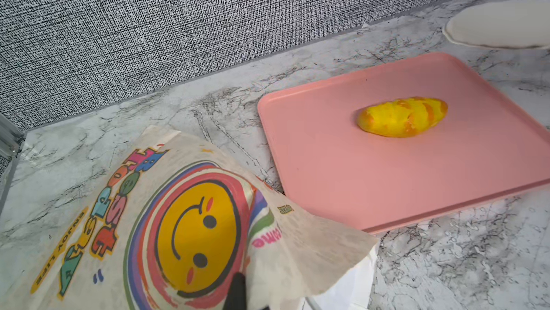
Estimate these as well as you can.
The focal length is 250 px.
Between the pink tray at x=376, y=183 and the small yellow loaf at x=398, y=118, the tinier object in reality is the small yellow loaf.
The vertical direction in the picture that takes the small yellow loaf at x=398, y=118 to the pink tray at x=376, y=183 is down.
